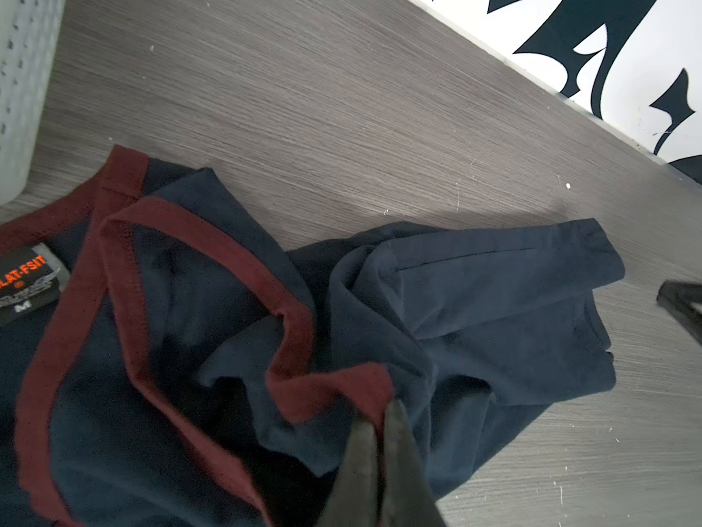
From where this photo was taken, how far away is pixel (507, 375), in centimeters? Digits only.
27.6
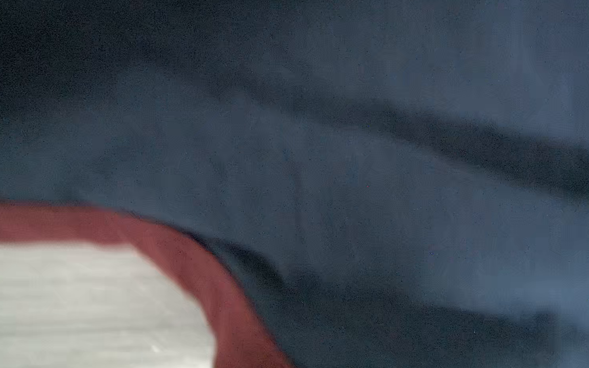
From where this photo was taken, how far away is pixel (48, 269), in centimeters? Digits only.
9.6
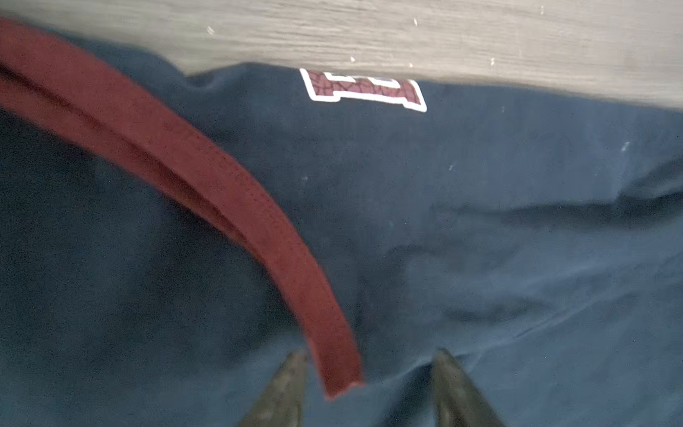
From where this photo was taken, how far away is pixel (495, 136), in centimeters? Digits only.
15.7
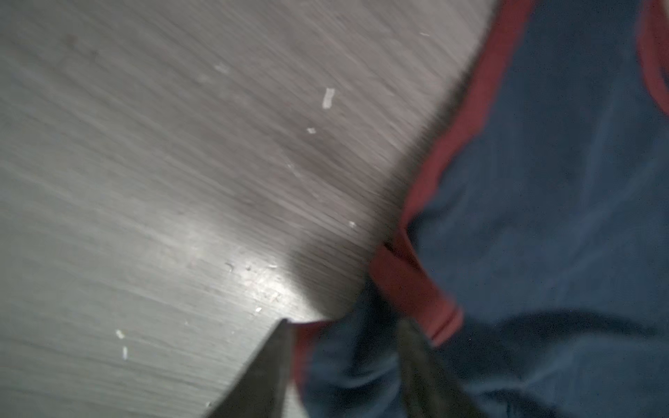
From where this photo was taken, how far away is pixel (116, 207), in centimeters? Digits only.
10.7
